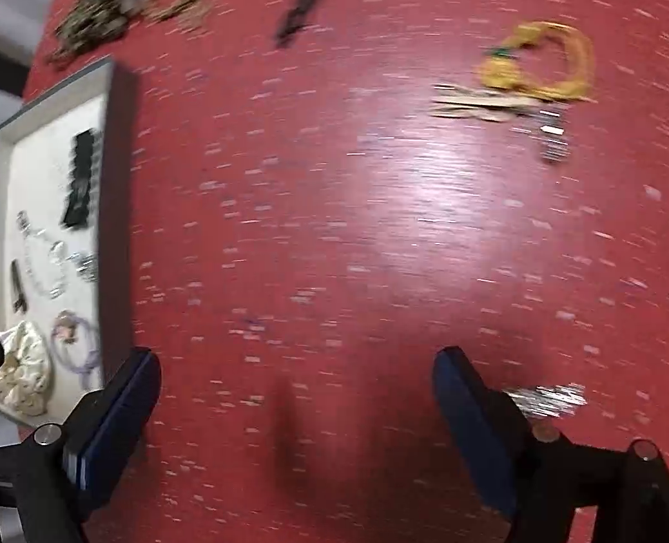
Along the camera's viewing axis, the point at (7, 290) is 30.4cm out.
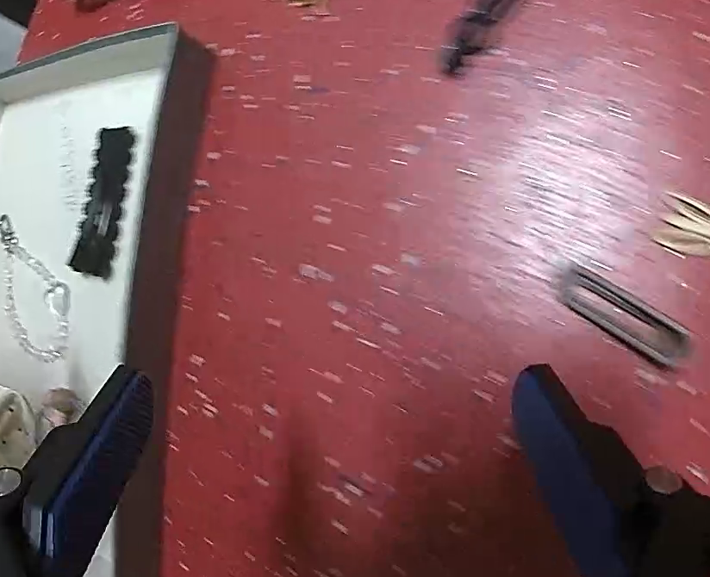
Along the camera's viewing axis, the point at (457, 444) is 19.1cm out.
